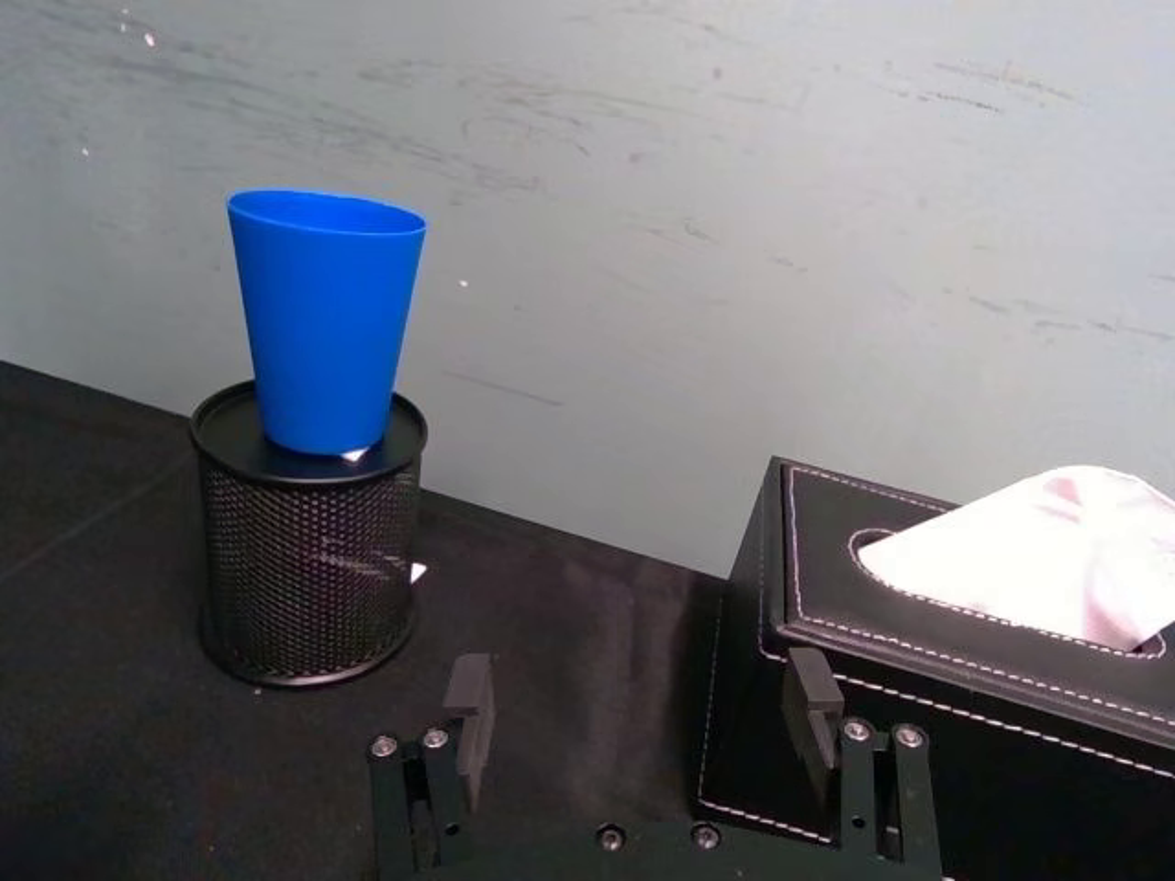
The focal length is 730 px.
Operator: What's the blue cup's width in centimetres?
Robot: roughly 5.1 cm
Operator: Which is closer: the holder, the tissue box?
Robot: The tissue box is nearer the lens.
Operator: Need depth of the blue cup from the camera. Answer in centimetres.
Robot: That's 22.7 cm.
Operator: What is the maximum extent of the blue cup in centimetres?
Robot: That's around 9.4 cm.
